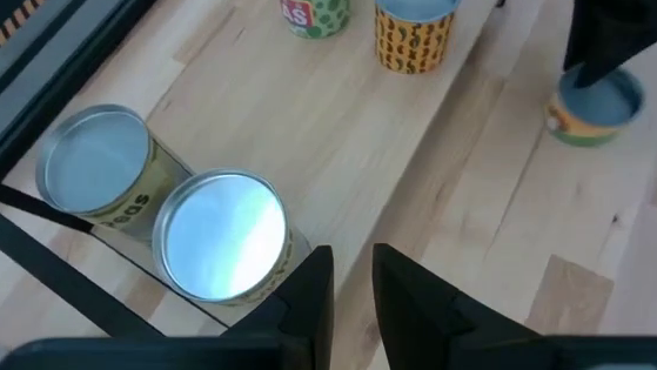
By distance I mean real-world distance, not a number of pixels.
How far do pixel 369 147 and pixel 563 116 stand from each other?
16.8cm

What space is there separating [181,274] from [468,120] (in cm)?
28.5

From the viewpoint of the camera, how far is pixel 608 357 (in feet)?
0.117

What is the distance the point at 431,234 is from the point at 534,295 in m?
0.088

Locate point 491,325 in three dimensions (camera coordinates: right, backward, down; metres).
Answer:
(0.026, -0.061, 0.023)

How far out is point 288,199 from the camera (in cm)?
29.3

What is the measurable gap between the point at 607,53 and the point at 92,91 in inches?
19.08

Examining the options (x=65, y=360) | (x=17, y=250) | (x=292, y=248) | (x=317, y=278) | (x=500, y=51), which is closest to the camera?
(x=65, y=360)

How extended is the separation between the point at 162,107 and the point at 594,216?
1.345 feet

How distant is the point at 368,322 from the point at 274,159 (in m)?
0.149

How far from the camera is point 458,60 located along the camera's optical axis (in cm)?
32.7

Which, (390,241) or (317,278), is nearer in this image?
(317,278)

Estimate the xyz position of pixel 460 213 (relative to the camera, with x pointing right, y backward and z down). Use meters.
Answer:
(0.110, -0.322, 0.024)

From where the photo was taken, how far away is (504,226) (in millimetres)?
314

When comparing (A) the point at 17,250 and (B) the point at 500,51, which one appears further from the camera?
(B) the point at 500,51

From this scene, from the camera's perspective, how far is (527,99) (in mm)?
358

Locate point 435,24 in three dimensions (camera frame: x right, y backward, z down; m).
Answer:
(0.077, -0.278, -0.116)

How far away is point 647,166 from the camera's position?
1.059 ft

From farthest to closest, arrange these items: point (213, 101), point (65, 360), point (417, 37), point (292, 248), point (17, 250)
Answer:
1. point (213, 101)
2. point (417, 37)
3. point (292, 248)
4. point (17, 250)
5. point (65, 360)

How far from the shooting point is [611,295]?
0.287 metres

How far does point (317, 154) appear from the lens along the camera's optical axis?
305 mm

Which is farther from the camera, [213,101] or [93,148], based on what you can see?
[213,101]

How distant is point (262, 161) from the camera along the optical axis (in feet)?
1.009
